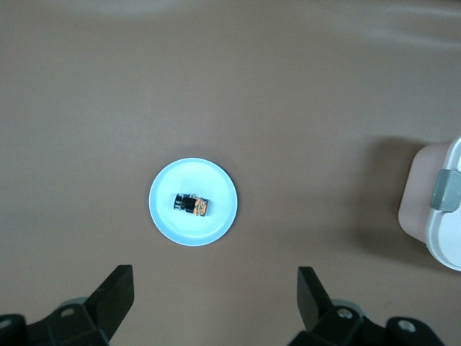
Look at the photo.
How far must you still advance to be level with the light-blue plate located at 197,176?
43.5 centimetres
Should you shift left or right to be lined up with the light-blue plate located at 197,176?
Left
